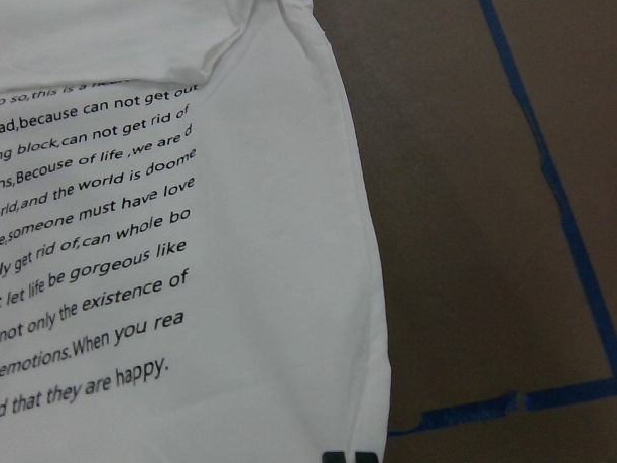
Say how much deeper pixel 512,94 sits than pixel 417,351. In cm, please. Leave out the unit.
=> 5.4
What depth does the camera see pixel 496,167 at in cm? Leave out the unit.
=> 31.7
Tell me the distance between the shirt at 188,241 and pixel 496,167. In cm, please. Leave out the unit.
=> 20.9
Depth estimate for the shirt at 188,241, please. In cm, please. Leave out the unit.
=> 27.8
By how much does the camera's distance to pixel 397,227 exceed its distance to pixel 88,366 in cm? Leave out the unit.
=> 5.0
Of pixel 278,59 and pixel 530,441, which lies nearer to the camera?
=> pixel 530,441
Length of the straight line joining pixel 417,351 and pixel 512,94 in cm? Leave out the unit.
=> 19.7
how far pixel 278,59 from pixel 88,366
In cm, please. Leave out the unit.
=> 23.2
